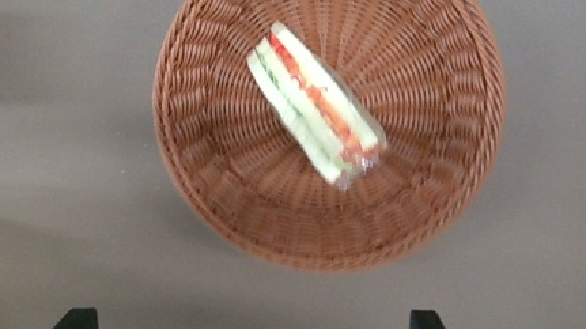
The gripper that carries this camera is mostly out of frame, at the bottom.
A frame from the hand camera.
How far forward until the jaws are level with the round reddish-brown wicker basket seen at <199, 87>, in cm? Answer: 32 centimeters
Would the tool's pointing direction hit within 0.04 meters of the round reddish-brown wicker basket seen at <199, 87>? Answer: no
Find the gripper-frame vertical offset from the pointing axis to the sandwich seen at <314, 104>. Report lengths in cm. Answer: 5 centimeters up
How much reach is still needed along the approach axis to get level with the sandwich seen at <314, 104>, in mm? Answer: 244 millimeters
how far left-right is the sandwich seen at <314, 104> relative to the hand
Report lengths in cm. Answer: 3 centimeters to the right
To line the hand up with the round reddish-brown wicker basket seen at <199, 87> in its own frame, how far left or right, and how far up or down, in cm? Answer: 7 centimeters to the left / 5 centimeters up
